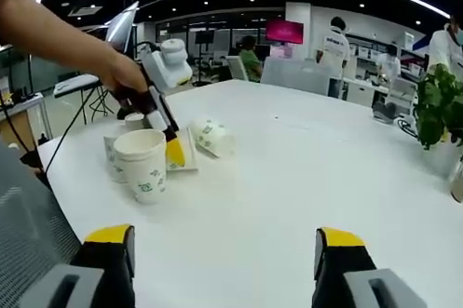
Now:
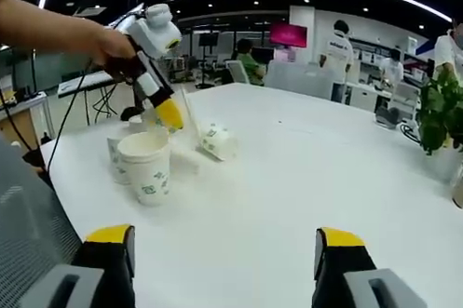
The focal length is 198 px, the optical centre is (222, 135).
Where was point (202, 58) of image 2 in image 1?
[198, 55]
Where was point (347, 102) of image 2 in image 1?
[344, 98]
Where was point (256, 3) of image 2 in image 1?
[252, 0]
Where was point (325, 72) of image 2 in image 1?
[322, 67]
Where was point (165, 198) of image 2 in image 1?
[161, 196]
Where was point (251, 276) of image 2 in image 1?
[250, 273]
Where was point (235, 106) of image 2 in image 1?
[231, 103]
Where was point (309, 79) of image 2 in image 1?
[306, 75]
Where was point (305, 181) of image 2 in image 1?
[302, 177]
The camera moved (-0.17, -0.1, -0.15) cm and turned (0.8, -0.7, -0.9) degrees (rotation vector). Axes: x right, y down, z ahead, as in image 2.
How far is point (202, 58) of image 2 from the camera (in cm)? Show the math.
Match in image 1: (198, 55)
Lens distortion: too large to triangulate
Depth by eye ≈ 483.3 cm
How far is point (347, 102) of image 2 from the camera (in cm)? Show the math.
Match in image 1: (344, 98)
Lens distortion: too large to triangulate
Depth by eye ≈ 225.6 cm
